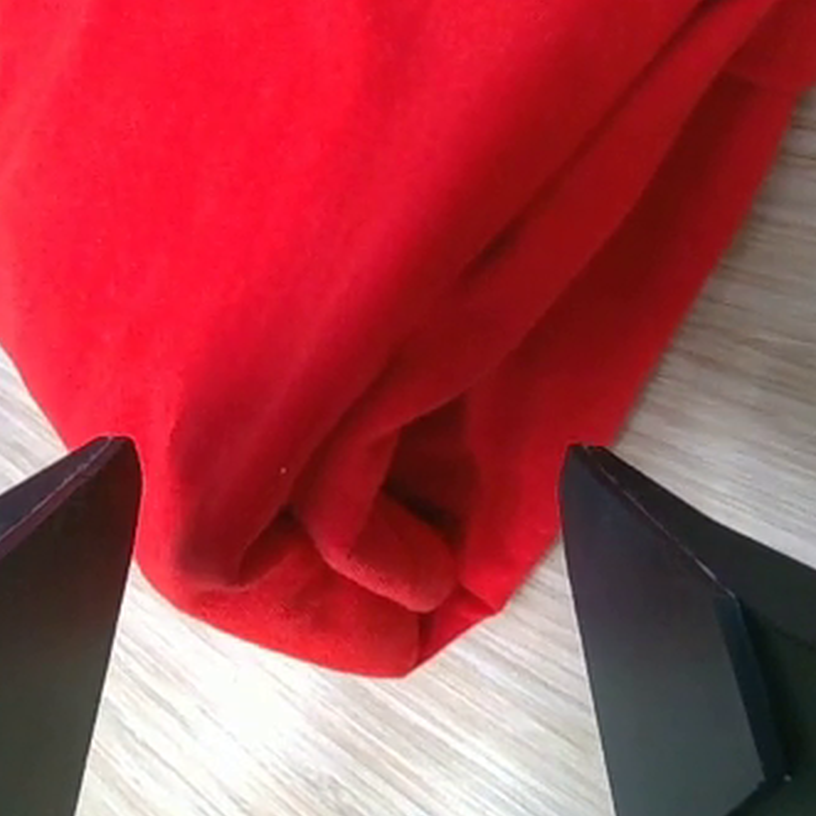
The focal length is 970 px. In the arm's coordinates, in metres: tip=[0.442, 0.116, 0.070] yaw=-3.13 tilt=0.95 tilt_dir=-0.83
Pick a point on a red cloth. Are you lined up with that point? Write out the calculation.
Red cloth: at (348, 102)
Where the gripper would land if it went straight down: (497, 409)
Gap right in the picture ~ -0.009 m
Gap up in the picture ~ 0.054 m
Picture right, in the arm's axes = (cos(yaw), sin(yaw)) = (cos(-3.13), sin(-3.13)) = (-1.000, -0.012)
Picture up, in the arm's axes = (-sin(yaw), cos(yaw)) = (0.012, -1.000)
Move = gap right * picture right + gap up * picture up = -0.009 * (-1.000, -0.012) + 0.054 * (0.012, -1.000) = (0.010, -0.054) m
Target = tip + move = (0.442, 0.116) + (0.010, -0.054) = (0.452, 0.062) m
Distance to move = sqrt(0.010**2 + (-0.054)**2) = 0.055 m
Lined up (within 0.02 m)? 0.055 >= 0.02, so no
